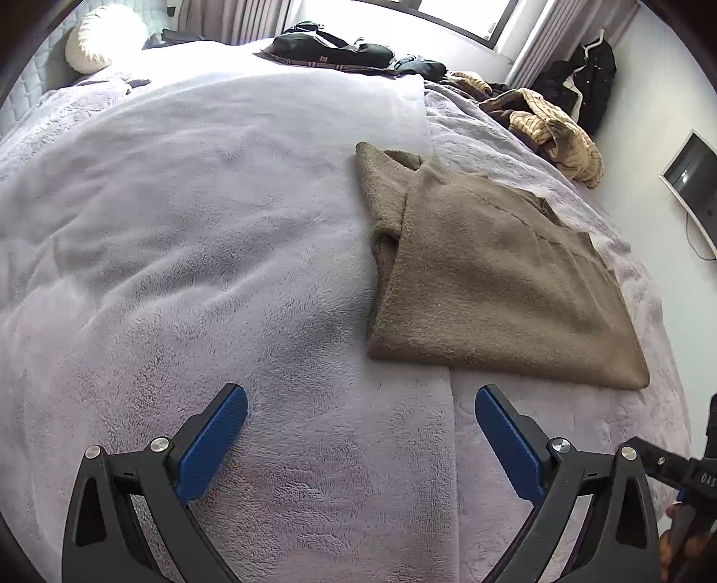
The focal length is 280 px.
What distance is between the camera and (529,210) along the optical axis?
309 millimetres

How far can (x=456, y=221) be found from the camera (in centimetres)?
23.0

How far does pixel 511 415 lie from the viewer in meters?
0.088

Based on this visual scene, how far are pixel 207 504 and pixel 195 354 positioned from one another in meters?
0.071

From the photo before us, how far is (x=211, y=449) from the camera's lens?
75 millimetres

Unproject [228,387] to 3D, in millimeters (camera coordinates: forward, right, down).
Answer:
(100, -54, 33)

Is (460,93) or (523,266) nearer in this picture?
(523,266)

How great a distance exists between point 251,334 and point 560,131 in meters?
0.818

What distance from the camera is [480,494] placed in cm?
12.3

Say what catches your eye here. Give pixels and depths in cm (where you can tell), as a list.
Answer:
- round white cushion [96,38]
- lilac bed cover [188,250]: 14.7 cm
- wall screen [692,175]
- brown knitted sweater [488,273]: 21.3 cm

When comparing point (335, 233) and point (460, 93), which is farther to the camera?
point (460, 93)

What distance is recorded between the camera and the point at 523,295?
0.721ft

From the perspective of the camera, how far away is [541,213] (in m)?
0.348

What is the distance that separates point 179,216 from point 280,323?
112 millimetres

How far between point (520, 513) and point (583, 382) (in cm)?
14.4

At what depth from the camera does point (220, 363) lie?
0.119 m

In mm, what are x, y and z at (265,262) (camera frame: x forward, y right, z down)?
(164, -60, -27)
